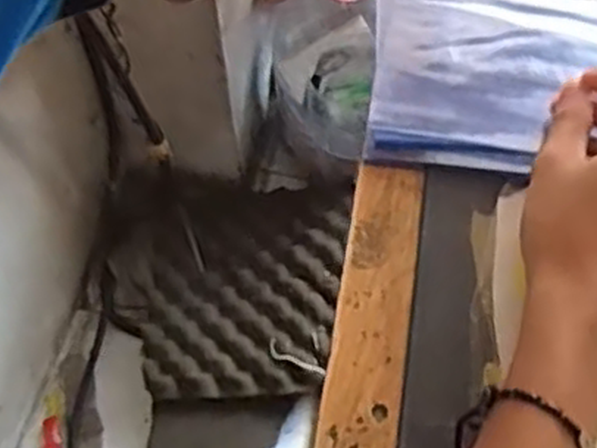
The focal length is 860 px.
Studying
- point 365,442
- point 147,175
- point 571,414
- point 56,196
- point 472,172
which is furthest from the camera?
point 147,175

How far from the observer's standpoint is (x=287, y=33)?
1.398m

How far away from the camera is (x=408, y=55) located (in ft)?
1.548

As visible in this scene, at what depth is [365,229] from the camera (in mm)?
434

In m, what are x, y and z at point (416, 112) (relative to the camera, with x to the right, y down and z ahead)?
(0.064, -0.060, 0.456)

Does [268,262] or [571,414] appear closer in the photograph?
[571,414]

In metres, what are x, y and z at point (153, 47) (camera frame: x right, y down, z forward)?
(-0.191, -0.236, 1.158)

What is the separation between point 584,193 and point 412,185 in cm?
10.6

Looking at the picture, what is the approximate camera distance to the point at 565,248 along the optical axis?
1.154 feet

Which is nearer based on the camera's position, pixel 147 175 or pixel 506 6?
pixel 506 6

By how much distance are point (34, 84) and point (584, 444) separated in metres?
0.938

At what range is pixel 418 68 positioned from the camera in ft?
1.538

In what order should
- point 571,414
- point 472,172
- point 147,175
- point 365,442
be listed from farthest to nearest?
point 147,175, point 472,172, point 365,442, point 571,414

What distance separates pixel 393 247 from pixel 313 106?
873mm

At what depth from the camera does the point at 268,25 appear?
4.594 feet

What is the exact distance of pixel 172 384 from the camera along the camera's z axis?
49.90 inches

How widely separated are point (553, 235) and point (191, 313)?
3.290 feet

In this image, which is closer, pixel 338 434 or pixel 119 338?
pixel 338 434

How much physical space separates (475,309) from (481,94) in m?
0.123

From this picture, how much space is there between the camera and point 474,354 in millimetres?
395

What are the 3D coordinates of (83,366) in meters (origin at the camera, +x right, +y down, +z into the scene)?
(-0.311, 0.205, 1.344)

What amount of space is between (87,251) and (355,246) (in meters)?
0.969

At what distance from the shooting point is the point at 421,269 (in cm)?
42.1
